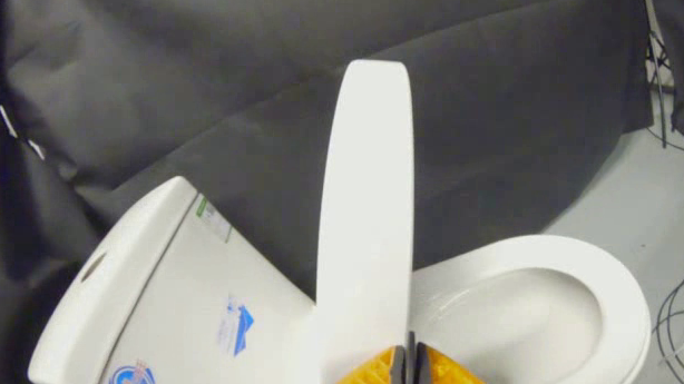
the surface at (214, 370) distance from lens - 0.32 m.
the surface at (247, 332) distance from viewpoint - 0.40 m.
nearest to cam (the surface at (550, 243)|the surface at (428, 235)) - The surface at (550, 243).
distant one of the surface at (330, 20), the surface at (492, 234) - The surface at (492, 234).
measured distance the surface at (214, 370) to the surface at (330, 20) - 0.60 m.
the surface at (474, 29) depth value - 0.61 m.
